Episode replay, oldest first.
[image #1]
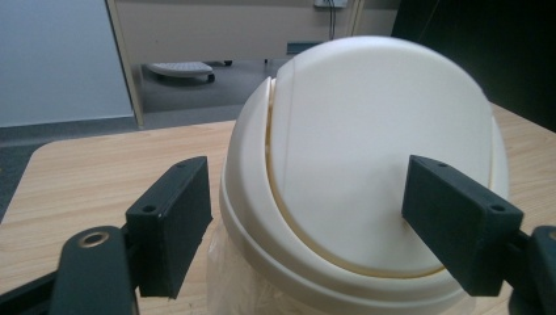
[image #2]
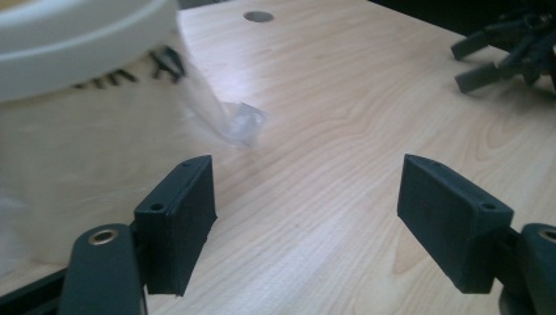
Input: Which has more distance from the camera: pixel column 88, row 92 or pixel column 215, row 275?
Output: pixel column 215, row 275
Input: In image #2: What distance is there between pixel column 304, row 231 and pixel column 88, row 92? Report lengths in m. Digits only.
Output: 0.151
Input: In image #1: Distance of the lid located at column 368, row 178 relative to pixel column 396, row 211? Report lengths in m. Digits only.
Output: 0.016
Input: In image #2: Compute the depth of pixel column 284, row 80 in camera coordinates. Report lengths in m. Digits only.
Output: 0.336
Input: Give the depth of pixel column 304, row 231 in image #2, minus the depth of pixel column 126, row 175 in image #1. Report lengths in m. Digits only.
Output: -0.124
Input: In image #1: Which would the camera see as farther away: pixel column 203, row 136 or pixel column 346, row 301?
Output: pixel column 203, row 136
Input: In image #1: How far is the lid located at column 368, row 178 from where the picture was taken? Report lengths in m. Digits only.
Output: 0.109
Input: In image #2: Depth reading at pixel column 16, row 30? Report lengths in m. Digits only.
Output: 0.083
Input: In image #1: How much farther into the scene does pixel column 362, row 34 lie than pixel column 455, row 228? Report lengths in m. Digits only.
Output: 1.562
